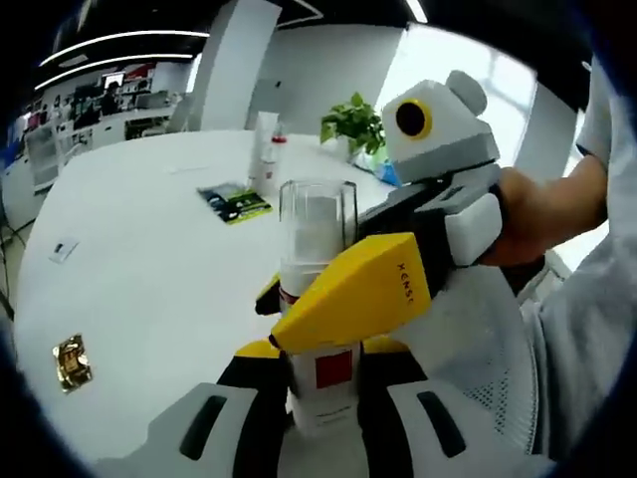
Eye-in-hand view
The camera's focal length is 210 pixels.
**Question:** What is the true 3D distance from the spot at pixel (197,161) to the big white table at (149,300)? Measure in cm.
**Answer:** 49.9

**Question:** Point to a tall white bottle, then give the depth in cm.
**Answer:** (265,149), 40.9 cm

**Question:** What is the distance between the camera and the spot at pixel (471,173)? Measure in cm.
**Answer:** 9.2

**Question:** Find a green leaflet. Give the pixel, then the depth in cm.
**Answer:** (235,202), 39.5 cm

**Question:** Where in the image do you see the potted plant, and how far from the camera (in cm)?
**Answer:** (354,125), 97.2 cm

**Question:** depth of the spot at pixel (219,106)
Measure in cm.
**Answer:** 213.4

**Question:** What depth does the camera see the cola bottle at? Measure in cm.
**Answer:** Not in this picture

